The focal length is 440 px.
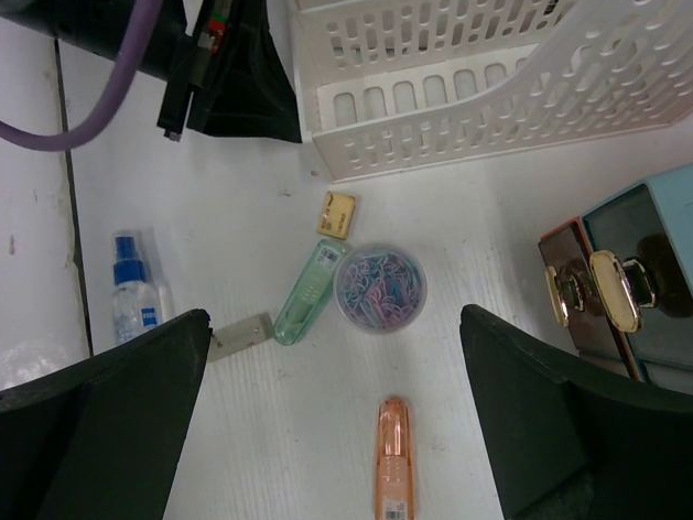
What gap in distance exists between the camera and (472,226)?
0.321m

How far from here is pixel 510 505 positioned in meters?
0.105

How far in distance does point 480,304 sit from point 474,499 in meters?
0.135

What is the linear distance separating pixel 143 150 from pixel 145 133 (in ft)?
0.048

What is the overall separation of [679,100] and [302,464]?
1.171 ft

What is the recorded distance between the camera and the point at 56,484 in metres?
0.073

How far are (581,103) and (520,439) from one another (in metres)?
0.229

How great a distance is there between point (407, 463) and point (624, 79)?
0.270 m

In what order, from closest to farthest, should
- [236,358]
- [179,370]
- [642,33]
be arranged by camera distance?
[179,370] < [642,33] < [236,358]

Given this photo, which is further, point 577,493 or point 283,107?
point 283,107

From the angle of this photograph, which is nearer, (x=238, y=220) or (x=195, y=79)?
(x=195, y=79)

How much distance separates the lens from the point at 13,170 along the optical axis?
38.1 cm

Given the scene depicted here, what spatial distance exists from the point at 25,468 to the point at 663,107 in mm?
363

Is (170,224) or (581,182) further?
(170,224)

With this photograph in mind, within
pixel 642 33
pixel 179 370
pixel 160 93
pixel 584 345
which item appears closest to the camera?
pixel 179 370

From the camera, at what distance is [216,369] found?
0.335 metres

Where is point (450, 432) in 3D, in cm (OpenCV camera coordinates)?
(7.3, 12.2, 30.6)

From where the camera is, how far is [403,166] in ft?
1.067

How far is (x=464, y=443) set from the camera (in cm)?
30.4

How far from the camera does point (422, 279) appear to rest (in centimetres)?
27.1

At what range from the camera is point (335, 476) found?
1.028ft

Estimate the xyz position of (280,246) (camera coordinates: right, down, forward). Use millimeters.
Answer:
(-51, -11, 340)

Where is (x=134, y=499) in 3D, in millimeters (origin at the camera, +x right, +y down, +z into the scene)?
(-48, 55, 98)
